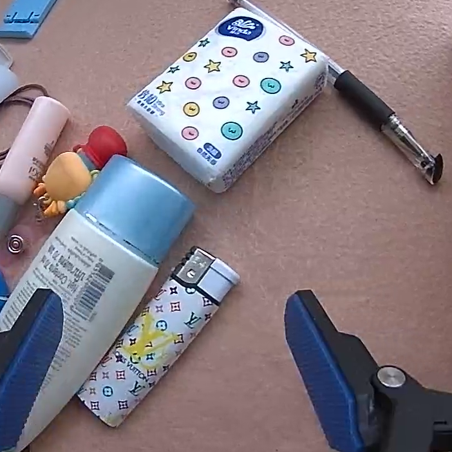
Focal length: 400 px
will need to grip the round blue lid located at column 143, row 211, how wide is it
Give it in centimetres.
About 2.8 cm.
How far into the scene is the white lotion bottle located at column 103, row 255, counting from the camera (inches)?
About 5.7 in.
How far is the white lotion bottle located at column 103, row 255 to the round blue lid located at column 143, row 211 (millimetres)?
About 22 mm.
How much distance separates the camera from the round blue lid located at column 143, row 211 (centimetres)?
About 14.8 cm.
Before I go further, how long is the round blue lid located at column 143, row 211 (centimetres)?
About 4.1 cm.
